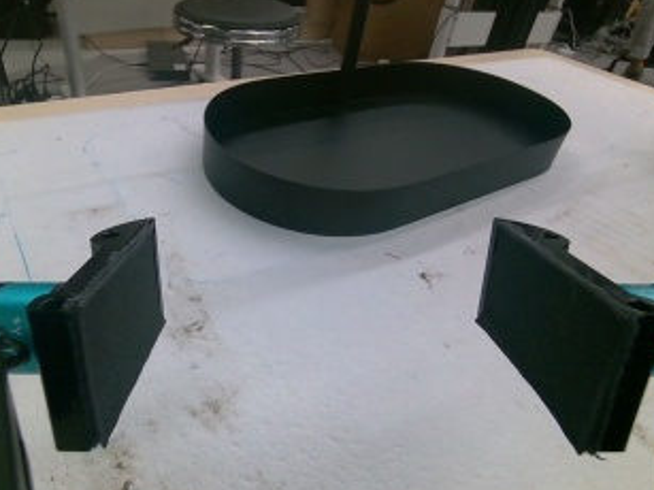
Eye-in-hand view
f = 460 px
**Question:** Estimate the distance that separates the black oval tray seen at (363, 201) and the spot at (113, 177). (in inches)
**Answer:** It's about 5.9 in.

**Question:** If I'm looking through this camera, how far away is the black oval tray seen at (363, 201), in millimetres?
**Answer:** Estimated at 250 mm.

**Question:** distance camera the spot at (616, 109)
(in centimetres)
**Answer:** Close to 53.5 cm.

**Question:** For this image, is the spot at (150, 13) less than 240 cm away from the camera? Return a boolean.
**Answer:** True

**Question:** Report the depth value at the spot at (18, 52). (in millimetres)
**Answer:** It's 1924 mm away.

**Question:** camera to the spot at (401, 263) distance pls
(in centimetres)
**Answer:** 25.2 cm.

